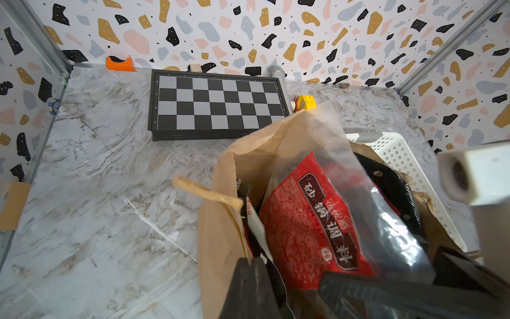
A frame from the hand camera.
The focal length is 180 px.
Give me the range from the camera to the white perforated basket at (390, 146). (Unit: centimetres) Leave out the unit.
51.9
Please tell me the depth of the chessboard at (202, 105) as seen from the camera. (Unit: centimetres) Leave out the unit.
44.1
